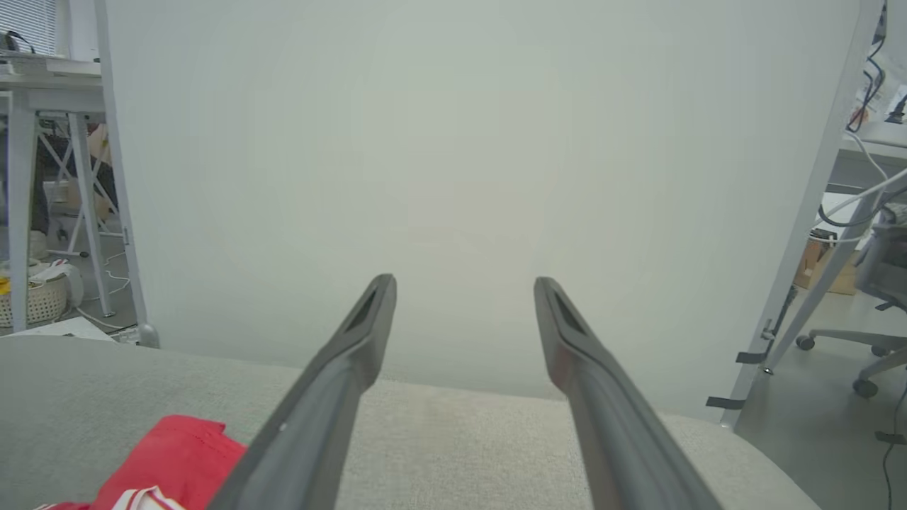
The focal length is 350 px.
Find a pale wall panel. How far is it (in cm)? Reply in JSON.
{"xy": [454, 177], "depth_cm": 52.5}
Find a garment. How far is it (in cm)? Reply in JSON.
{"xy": [170, 457], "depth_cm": 25.1}
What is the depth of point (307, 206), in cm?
57.5
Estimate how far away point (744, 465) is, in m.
0.356
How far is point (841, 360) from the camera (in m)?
1.366
